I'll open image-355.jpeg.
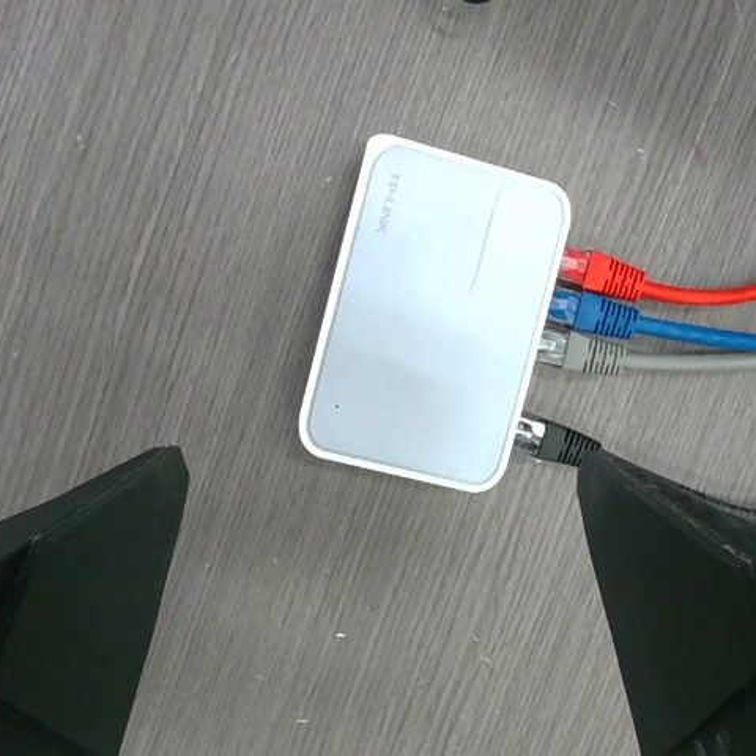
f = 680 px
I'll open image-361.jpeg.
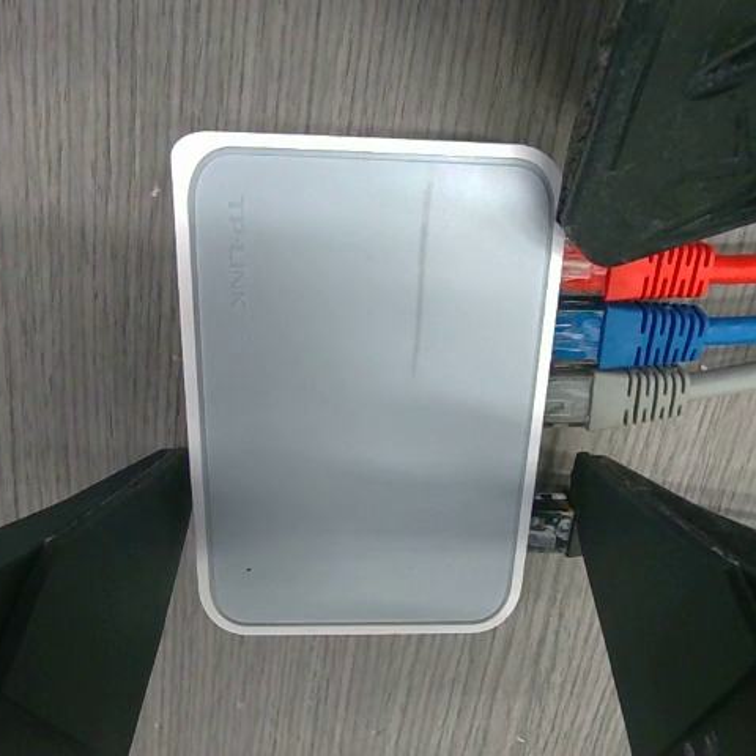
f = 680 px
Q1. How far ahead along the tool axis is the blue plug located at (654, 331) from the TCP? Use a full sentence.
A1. The approach-axis offset between the TCP and the blue plug located at (654, 331) is 1.3 cm.

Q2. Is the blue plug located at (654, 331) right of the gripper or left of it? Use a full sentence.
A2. The side of the gripper that the blue plug located at (654, 331) is on is the right.

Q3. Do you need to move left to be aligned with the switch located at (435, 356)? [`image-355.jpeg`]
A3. no

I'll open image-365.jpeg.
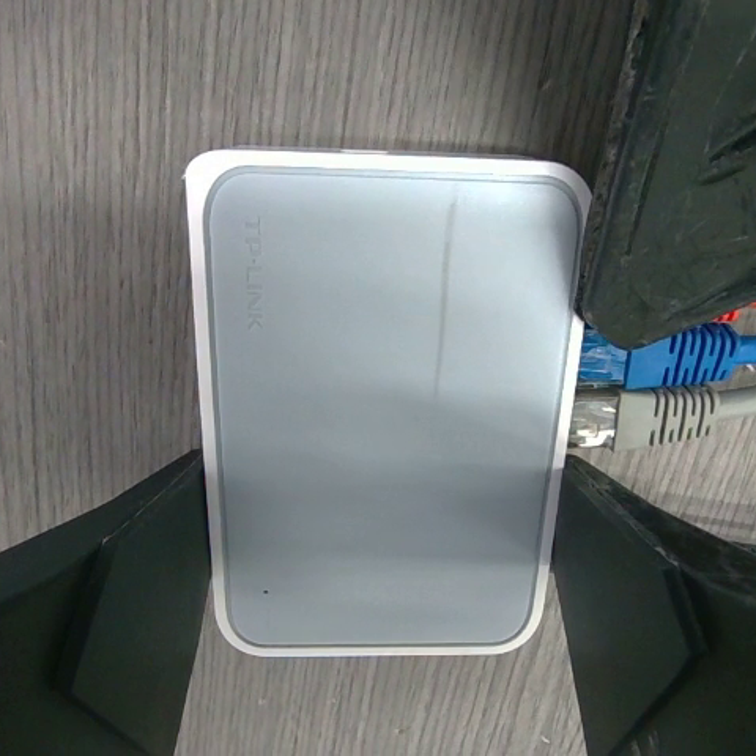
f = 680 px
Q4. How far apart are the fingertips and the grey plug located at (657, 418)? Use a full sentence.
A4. Measured from the fingertips, the grey plug located at (657, 418) is 5.9 cm away.

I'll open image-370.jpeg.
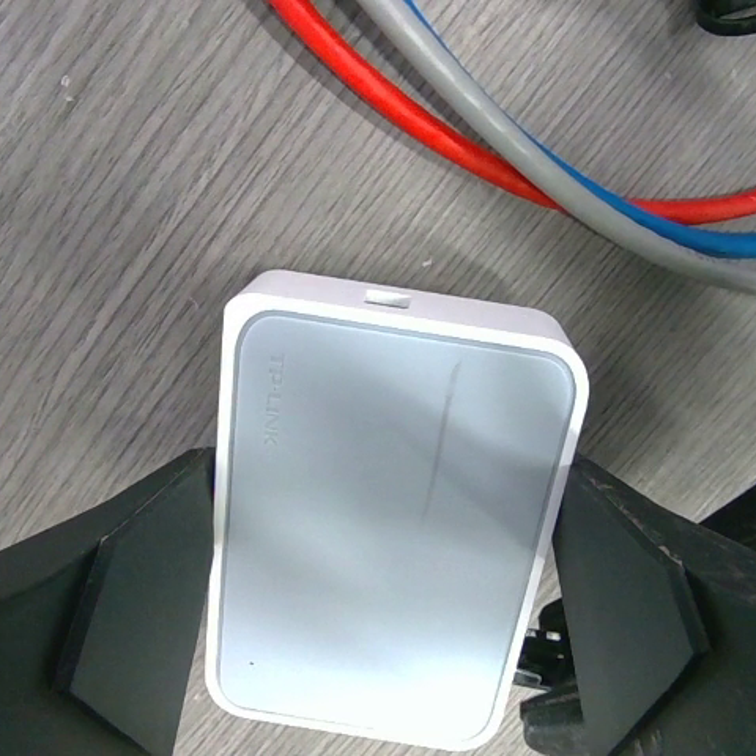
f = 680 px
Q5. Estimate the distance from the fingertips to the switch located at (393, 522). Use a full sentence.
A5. The straight-line distance between the gripper tips and the switch located at (393, 522) is 1.5 cm.

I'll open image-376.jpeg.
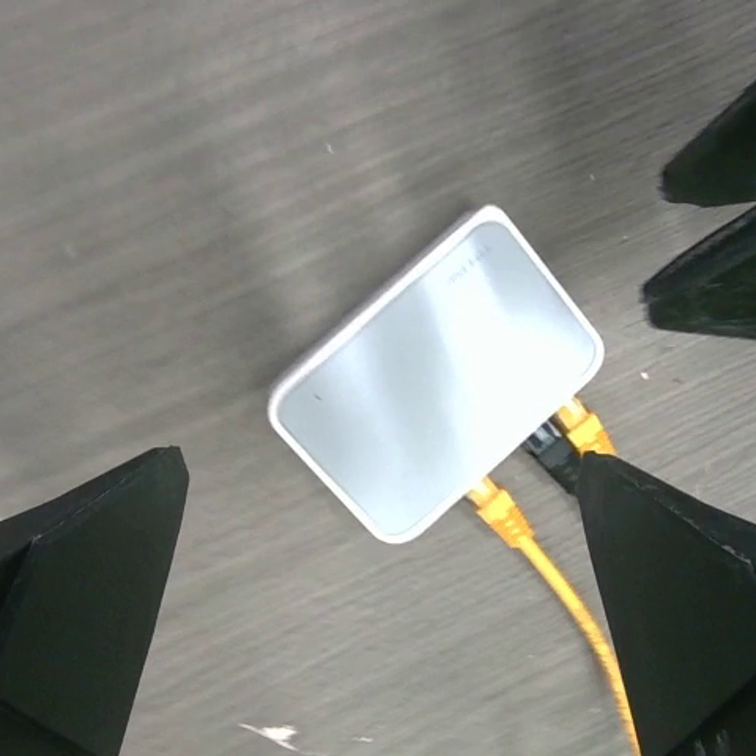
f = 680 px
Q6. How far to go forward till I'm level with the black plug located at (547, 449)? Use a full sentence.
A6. Ignoring sideways offset, the black plug located at (547, 449) is ahead of the fingertips along the tool axis by 5.8 cm.

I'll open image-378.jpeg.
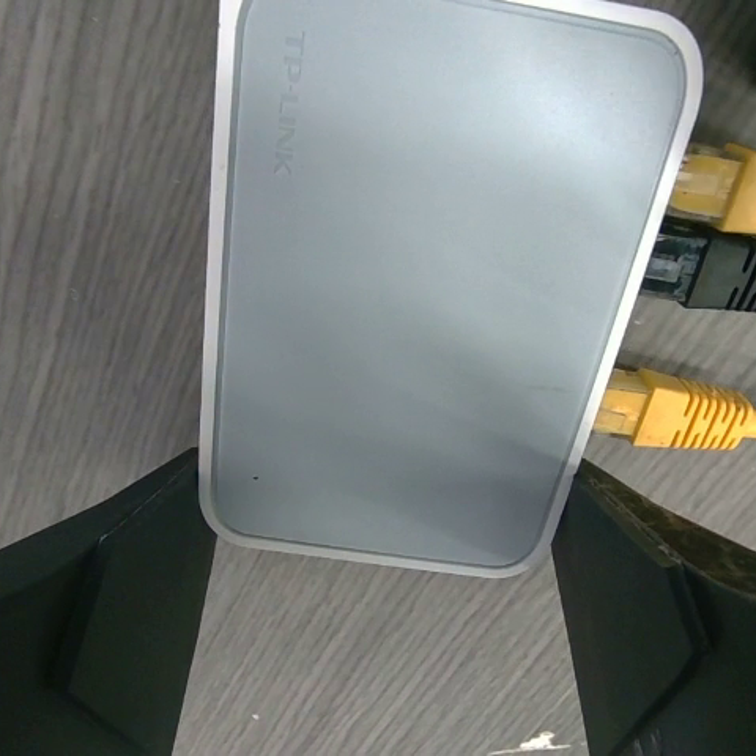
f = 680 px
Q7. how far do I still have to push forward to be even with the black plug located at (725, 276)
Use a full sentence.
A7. Depth-wise, along the approach, the black plug located at (725, 276) lies in front of the fingers by 1.0 cm.

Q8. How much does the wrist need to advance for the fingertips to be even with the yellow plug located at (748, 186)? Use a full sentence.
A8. The approach-axis offset between the TCP and the yellow plug located at (748, 186) is 1.5 cm.

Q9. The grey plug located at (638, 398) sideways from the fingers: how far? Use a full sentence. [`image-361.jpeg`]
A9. The lateral move that lines the hand up with the grey plug located at (638, 398) is 5.5 cm to the right.

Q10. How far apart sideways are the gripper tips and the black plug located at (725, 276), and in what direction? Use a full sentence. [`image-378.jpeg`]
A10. The side-to-side move that centers the gripper on the black plug located at (725, 276) is 6.3 cm to the right.

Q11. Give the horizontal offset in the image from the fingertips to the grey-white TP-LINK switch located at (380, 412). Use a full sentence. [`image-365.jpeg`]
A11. Relative to the jaws, the side-to-side position of the grey-white TP-LINK switch located at (380, 412) is 0.1 cm to the right.

